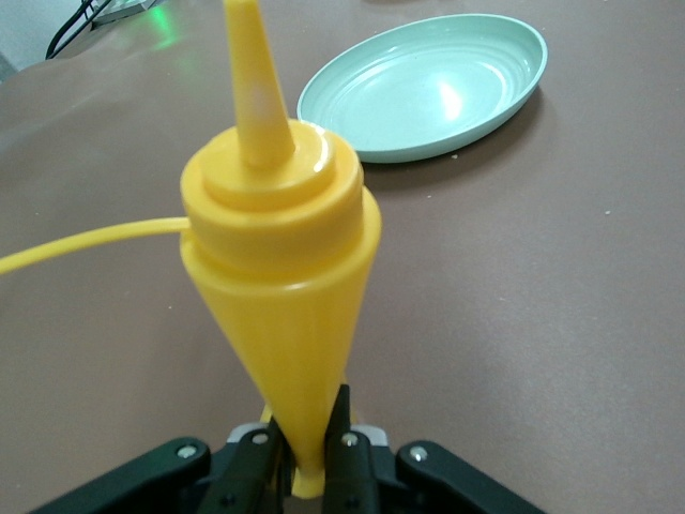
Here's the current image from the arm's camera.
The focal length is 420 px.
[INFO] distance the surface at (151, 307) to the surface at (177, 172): 0.16m.
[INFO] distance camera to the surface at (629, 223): 0.22m.
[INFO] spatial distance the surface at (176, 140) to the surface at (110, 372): 0.27m.
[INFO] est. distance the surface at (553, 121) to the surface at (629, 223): 0.10m.
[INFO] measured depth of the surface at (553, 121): 0.29m.
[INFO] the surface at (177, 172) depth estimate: 0.40m.
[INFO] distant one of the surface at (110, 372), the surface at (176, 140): The surface at (176, 140).
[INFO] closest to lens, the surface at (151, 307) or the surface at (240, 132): The surface at (240, 132).
